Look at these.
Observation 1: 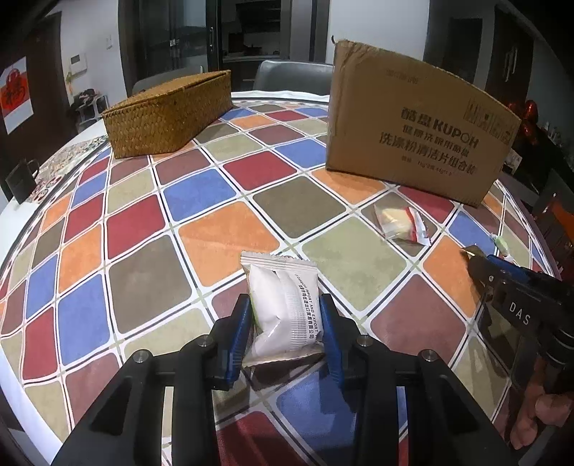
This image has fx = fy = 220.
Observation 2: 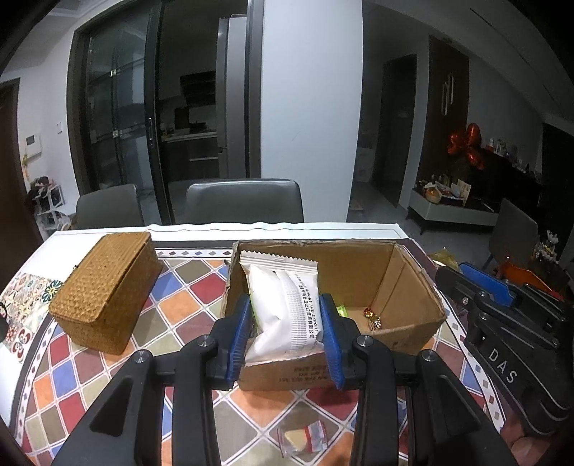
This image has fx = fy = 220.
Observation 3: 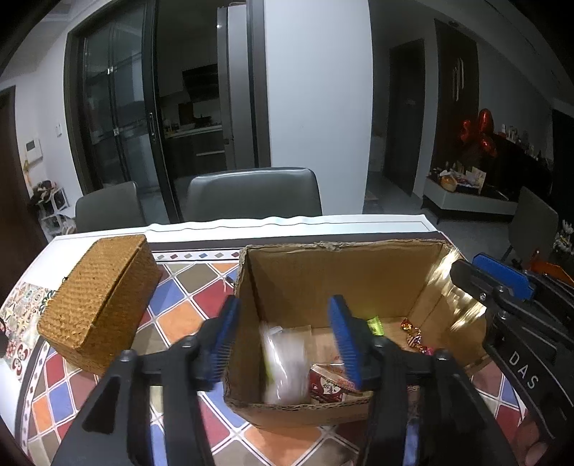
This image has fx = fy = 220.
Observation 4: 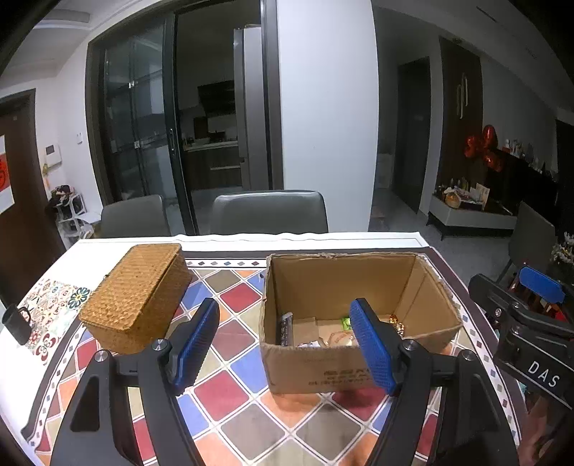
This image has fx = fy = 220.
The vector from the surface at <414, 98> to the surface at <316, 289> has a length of 317.4cm.
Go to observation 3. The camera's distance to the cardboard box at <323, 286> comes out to 23.9cm.
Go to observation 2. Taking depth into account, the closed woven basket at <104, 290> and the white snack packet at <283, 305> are 33.6cm apart.
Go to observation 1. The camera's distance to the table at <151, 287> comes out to 14.0cm.
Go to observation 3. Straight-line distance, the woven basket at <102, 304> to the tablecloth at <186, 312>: 14.3cm.
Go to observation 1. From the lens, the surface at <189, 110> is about 27.3cm away.
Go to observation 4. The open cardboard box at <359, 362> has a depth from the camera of 20.1cm.
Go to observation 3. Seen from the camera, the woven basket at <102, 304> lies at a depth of 21.6cm.
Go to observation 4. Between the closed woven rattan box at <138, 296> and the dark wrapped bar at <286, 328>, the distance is 26.3cm.
